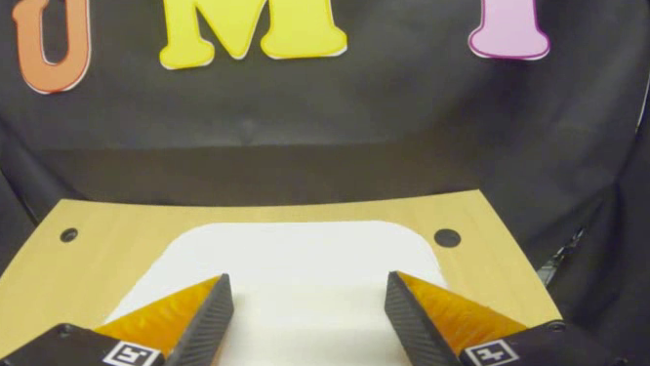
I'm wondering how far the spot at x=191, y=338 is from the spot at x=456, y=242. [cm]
60.1 cm.
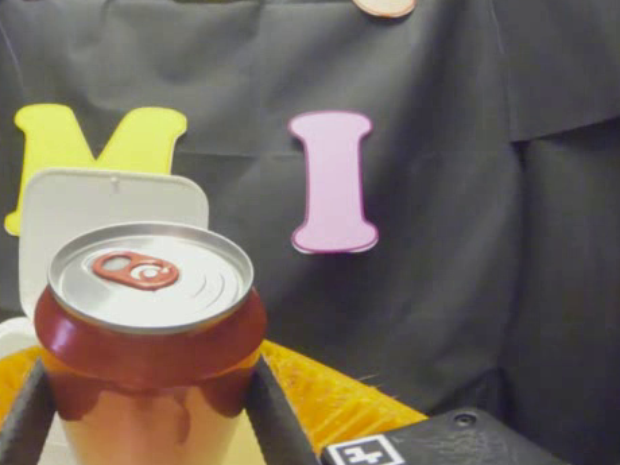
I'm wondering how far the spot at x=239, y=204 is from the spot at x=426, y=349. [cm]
55.5 cm.
